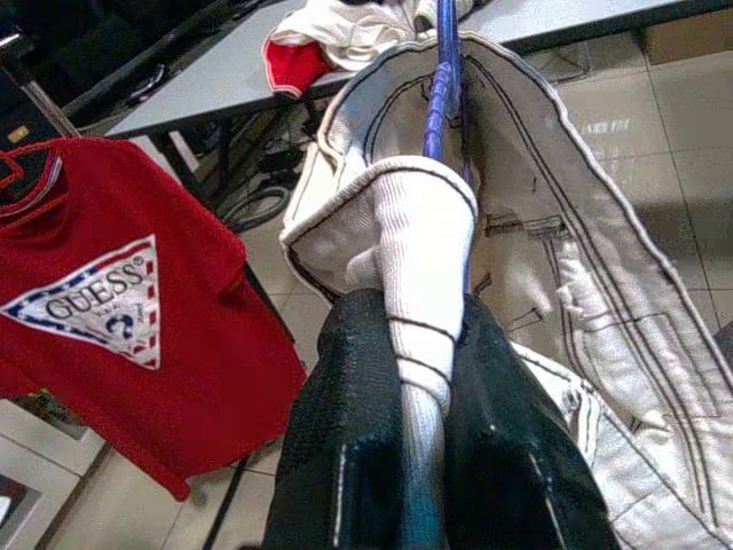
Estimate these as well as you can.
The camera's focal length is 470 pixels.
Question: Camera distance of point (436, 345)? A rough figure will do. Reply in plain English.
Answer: Its depth is about 7 centimetres.

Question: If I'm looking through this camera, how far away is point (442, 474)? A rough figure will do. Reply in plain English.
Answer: Somewhere near 6 centimetres.

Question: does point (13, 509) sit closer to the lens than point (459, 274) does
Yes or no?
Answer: No

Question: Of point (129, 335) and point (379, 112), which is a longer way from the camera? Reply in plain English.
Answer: Point (129, 335) is farther.

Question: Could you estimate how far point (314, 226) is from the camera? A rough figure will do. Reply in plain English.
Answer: 10 centimetres.

